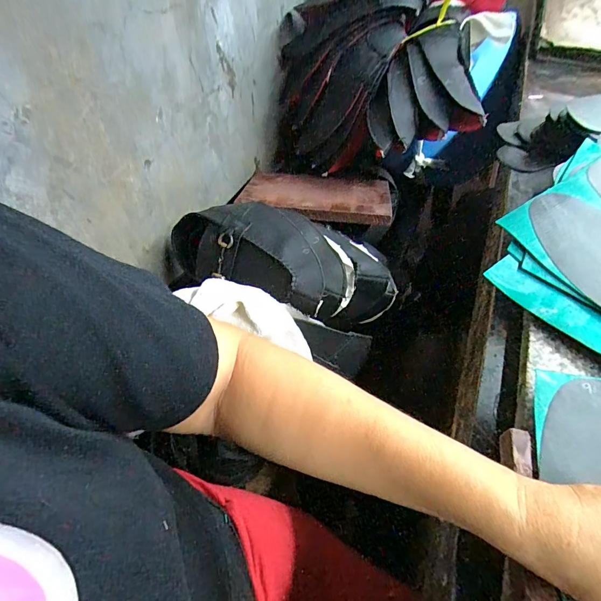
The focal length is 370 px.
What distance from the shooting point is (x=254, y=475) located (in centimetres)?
51.5

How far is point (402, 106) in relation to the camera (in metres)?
0.633

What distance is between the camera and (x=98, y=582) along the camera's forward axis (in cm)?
17.0

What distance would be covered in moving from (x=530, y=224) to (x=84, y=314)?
1.325ft

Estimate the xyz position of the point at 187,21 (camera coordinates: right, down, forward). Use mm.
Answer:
(-159, -390, 524)

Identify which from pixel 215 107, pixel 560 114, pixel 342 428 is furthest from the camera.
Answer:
pixel 215 107

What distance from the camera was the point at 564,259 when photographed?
0.368m

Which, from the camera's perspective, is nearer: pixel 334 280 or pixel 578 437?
pixel 578 437

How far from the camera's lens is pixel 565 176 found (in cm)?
40.6

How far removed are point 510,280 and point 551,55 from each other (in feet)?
2.009

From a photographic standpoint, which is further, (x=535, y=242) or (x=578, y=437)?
(x=535, y=242)

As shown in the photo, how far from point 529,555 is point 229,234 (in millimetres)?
444

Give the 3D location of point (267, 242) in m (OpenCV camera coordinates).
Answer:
(-0.044, -0.078, 0.502)

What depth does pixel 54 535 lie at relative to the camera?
0.152m

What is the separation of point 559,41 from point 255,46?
561mm

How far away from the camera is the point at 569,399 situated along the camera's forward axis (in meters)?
0.284

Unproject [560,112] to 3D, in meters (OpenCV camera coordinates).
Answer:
(0.364, -0.264, 0.526)

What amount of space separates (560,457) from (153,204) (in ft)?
1.880

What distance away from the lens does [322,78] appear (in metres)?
0.661

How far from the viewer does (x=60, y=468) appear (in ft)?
0.556

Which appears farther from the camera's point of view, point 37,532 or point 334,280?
point 334,280

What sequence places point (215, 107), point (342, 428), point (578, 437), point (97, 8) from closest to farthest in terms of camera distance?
point (342, 428) < point (578, 437) < point (97, 8) < point (215, 107)

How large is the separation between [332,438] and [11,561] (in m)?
0.167
